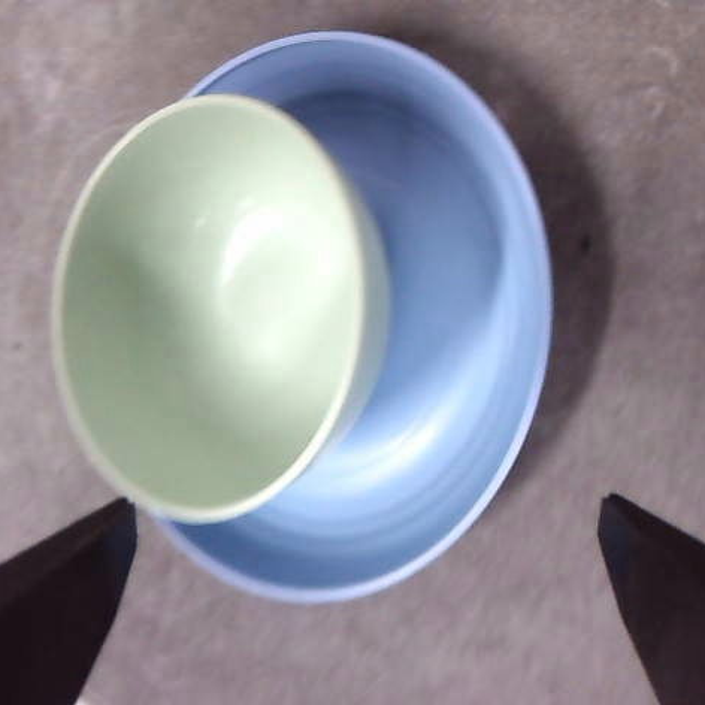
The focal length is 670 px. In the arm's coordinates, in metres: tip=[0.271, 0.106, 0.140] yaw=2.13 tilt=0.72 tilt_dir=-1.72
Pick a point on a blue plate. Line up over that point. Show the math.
Blue plate: pixel (429, 454)
Where the gripper would land: (564, 471)
Gap right in the picture ≈ -0.046 m
Gap up in the picture ≈ 0.003 m
Picture right, in the arm's axes = (cos(yaw), sin(yaw)) = (cos(2.13), sin(2.13)) = (-0.531, 0.848)
Picture up, in the arm's axes = (-sin(yaw), cos(yaw)) = (-0.848, -0.531)
Move = gap right * picture right + gap up * picture up = -0.046 * (-0.531, 0.848) + 0.003 * (-0.848, -0.531) = (0.022, -0.041) m
Target = tip + move = (0.271, 0.106) + (0.022, -0.041) = (0.293, 0.065) m
Length of the move = sqrt(0.022^2 + (-0.041)^2) = 0.047 m
Lined up to begin with (within 0.02 m)? 0.047 >= 0.02, so no
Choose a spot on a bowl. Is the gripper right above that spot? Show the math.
Bowl: pixel (220, 294)
Where the gripper would land: (564, 471)
Gap right in the picture ≈ -0.140 m
Gap up in the picture ≈ 0.066 m
Picture right, in the arm's axes = (cos(yaw), sin(yaw)) = (cos(2.13), sin(2.13)) = (-0.531, 0.848)
Picture up, in the arm's axes = (-sin(yaw), cos(yaw)) = (-0.848, -0.531)
Move = gap right * picture right + gap up * picture up = -0.140 * (-0.531, 0.848) + 0.066 * (-0.848, -0.531) = (0.018, -0.154) m
Target = tip + move = (0.271, 0.106) + (0.018, -0.154) = (0.289, -0.048) m
Length of the move = sqrt(0.018^2 + (-0.154)^2) = 0.155 m
Lined up (within 0.02 m)? 0.155 >= 0.02, so no
